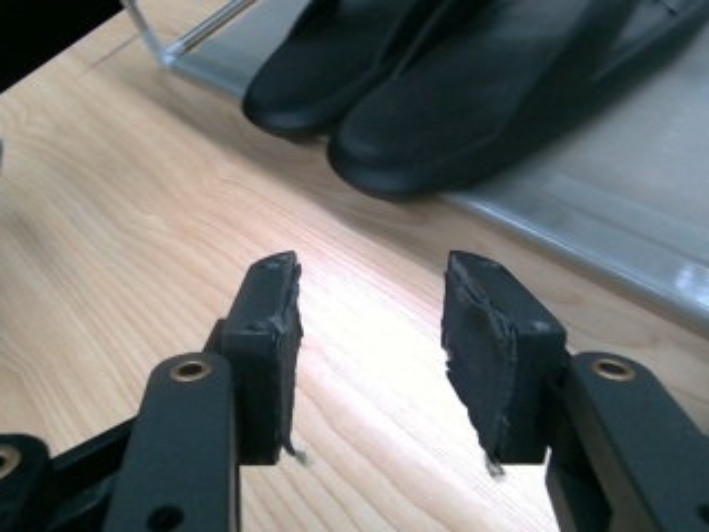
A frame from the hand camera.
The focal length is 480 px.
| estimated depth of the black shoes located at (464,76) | 0.271 metres |
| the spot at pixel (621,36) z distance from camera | 0.265 metres |
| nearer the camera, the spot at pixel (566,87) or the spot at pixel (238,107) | the spot at pixel (566,87) |
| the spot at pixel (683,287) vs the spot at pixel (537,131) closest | the spot at pixel (683,287) |
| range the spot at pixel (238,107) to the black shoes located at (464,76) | 0.175 metres |
